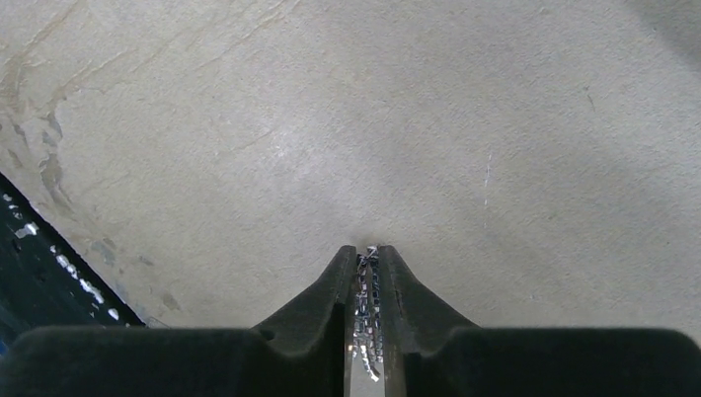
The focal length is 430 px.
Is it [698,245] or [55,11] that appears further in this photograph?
[55,11]

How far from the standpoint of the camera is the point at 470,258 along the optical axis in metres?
0.14

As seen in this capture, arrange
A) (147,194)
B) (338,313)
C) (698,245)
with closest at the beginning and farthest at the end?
(338,313), (698,245), (147,194)

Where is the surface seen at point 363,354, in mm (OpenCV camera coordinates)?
(5, 58, 159)

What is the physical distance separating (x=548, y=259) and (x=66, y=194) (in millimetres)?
192

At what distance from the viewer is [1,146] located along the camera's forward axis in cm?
19.0

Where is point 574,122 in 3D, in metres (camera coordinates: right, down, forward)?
(0.069, -0.023, 0.129)

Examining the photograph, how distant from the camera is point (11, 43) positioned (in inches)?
7.09

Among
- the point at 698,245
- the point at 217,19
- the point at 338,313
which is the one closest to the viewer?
the point at 338,313

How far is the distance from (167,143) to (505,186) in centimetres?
12.6

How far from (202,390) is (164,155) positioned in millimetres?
154

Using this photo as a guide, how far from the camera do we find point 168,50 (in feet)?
0.53

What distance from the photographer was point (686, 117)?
120 mm

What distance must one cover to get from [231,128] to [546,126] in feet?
0.36

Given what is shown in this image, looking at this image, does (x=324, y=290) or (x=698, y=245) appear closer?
(x=324, y=290)

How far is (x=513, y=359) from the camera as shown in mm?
31

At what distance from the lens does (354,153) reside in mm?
149

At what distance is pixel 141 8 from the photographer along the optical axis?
0.531 ft

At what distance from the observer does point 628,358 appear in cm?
3.1

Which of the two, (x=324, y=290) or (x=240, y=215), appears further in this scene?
(x=240, y=215)

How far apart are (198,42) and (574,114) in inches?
5.11

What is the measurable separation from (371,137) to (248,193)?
52 mm

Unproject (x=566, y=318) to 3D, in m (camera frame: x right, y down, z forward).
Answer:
(0.072, 0.040, 0.139)
